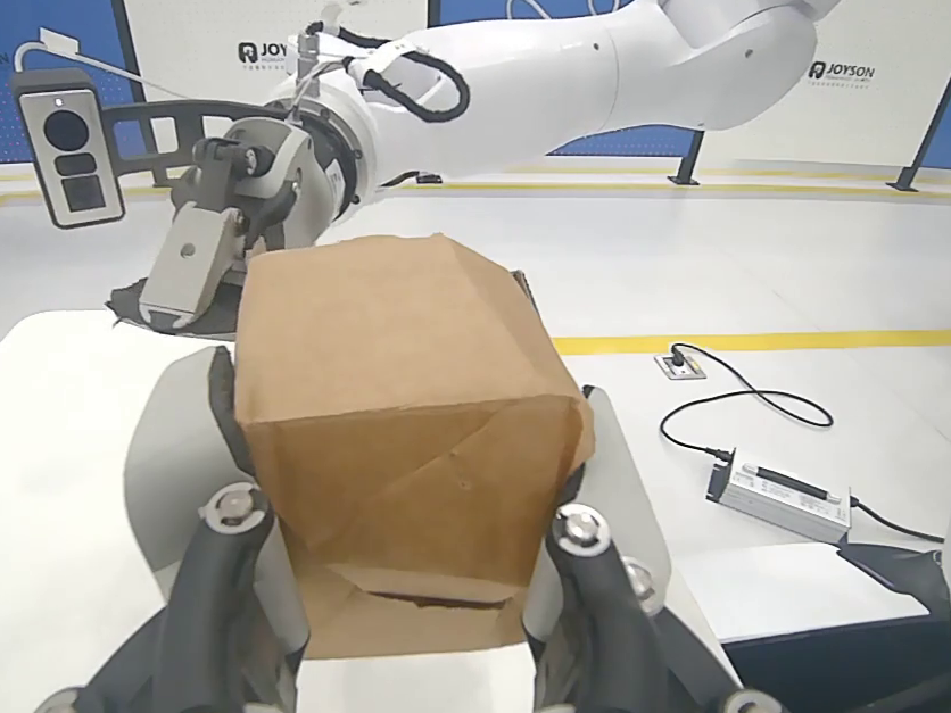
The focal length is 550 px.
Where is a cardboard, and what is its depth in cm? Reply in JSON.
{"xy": [415, 420], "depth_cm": 10.0}
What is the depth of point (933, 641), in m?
0.586
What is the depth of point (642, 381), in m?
1.589
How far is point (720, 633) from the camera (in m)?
0.590
